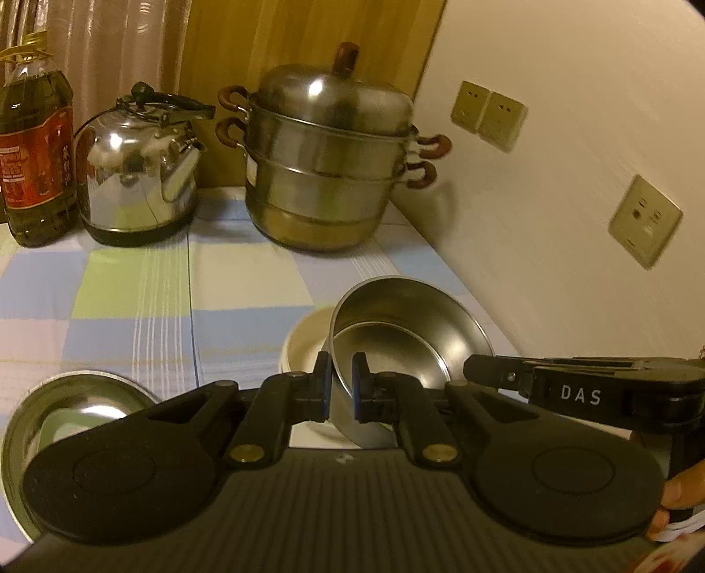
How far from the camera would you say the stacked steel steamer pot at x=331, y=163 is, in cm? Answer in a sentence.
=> Judging by eye, the stacked steel steamer pot at x=331, y=163 is 44.8cm from the camera.
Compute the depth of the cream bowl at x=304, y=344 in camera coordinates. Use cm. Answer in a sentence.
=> The cream bowl at x=304, y=344 has a depth from the camera of 29.8cm.
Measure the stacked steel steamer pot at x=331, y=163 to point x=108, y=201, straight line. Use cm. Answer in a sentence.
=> distance from the stacked steel steamer pot at x=331, y=163 to point x=108, y=201 is roughly 35.2cm
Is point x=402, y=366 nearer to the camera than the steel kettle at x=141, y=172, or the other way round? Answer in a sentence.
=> Of the steel kettle at x=141, y=172 and point x=402, y=366, the camera is closer to point x=402, y=366.
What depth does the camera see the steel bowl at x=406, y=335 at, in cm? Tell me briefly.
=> The steel bowl at x=406, y=335 sits 23.0cm from the camera.
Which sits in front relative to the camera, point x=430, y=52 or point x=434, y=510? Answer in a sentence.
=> Comparing point x=430, y=52 and point x=434, y=510, the smaller distance from the camera belongs to point x=434, y=510.
